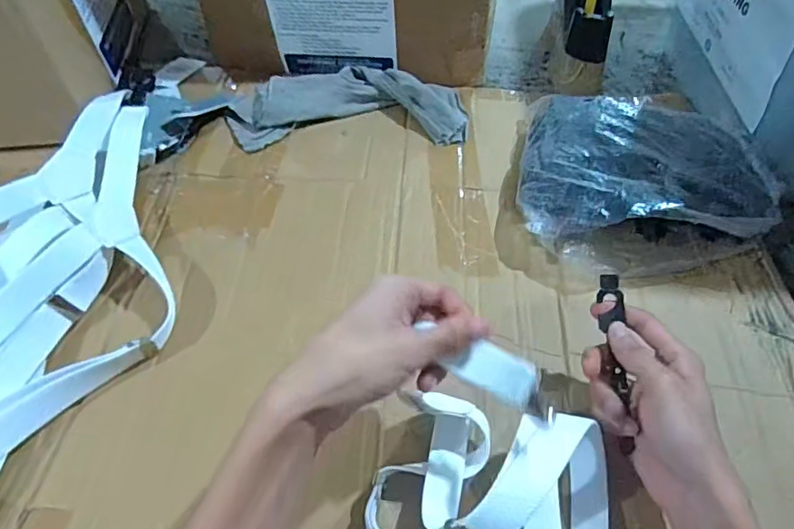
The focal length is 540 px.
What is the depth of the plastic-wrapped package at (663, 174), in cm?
53.4
